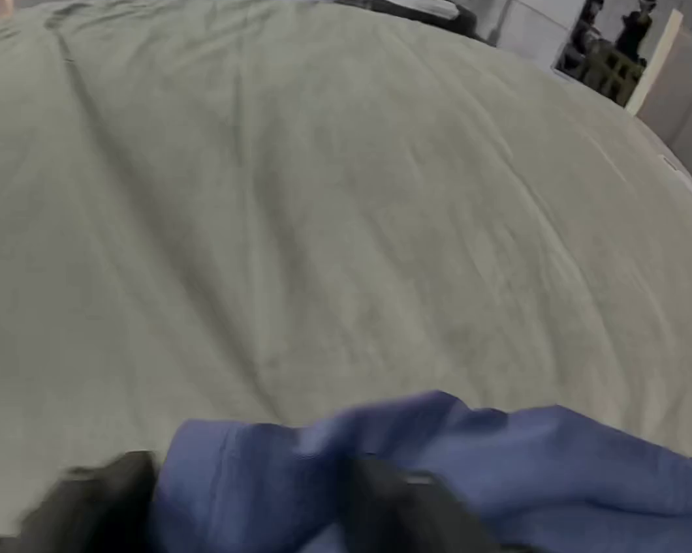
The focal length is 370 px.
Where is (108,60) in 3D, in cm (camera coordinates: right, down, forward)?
(-18.7, -19.0, 23.6)

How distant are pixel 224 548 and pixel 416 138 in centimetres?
25.6

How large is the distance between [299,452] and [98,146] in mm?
184

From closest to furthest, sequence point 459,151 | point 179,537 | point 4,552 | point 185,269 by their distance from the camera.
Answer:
point 4,552 < point 179,537 < point 185,269 < point 459,151

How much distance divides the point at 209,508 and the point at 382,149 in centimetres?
21.2

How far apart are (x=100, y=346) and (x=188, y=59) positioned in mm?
265

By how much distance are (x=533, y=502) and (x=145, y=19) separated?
0.526 meters

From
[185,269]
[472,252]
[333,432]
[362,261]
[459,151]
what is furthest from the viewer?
[459,151]

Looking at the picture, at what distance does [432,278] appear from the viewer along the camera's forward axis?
169mm

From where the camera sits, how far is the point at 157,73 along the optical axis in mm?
232

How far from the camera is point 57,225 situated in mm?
125

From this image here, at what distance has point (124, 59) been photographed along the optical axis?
242 mm

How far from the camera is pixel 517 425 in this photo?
0.125 m

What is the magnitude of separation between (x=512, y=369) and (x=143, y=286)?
0.506 ft

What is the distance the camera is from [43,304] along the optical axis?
0.103 metres

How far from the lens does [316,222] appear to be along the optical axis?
169 millimetres

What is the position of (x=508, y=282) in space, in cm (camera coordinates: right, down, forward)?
(8.5, 0.2, 18.5)

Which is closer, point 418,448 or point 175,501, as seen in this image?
point 175,501

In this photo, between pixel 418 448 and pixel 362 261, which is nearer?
pixel 418 448

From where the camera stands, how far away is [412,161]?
0.754ft

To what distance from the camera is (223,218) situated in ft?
0.506

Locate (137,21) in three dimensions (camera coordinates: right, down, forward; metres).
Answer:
(-0.219, -0.306, 0.318)

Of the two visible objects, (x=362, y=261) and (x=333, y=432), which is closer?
(x=333, y=432)
